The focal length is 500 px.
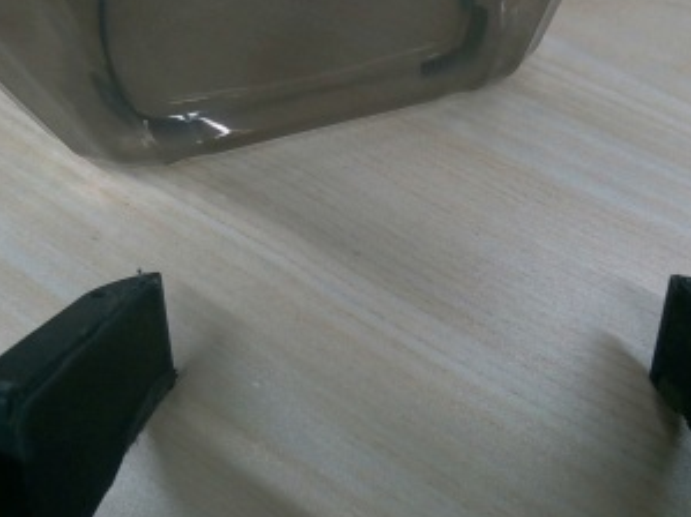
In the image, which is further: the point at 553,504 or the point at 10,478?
the point at 553,504

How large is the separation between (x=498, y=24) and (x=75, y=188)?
0.397 feet

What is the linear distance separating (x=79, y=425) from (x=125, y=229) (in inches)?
2.55

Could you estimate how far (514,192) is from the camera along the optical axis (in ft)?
0.388

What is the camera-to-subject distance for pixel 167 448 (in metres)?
0.095

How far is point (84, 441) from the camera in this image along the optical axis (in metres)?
0.063

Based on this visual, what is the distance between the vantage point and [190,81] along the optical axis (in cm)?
13.3

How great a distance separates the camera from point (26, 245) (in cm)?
11.6

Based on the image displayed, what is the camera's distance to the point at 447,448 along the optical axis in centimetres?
9.3

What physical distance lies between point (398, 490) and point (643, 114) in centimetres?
11.2

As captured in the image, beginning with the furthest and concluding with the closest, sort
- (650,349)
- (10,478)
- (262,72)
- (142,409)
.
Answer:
(262,72) → (650,349) → (142,409) → (10,478)

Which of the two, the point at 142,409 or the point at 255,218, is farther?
the point at 255,218

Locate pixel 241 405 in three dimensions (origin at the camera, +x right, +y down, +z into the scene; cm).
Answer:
(-2.0, 2.9, 9.9)

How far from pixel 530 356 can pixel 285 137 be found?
78 millimetres

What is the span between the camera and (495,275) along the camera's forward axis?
4.28 inches

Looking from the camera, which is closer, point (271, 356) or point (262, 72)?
point (271, 356)

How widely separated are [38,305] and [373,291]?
0.072 meters

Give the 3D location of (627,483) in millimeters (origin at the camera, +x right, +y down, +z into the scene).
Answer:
(52, 41, 89)

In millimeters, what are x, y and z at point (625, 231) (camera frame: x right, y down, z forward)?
(64, -6, 112)

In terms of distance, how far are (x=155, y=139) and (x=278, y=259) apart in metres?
0.045

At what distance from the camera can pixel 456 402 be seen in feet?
0.319

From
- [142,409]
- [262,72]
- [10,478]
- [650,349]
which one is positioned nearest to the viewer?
[10,478]

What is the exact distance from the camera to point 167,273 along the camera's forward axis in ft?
0.368
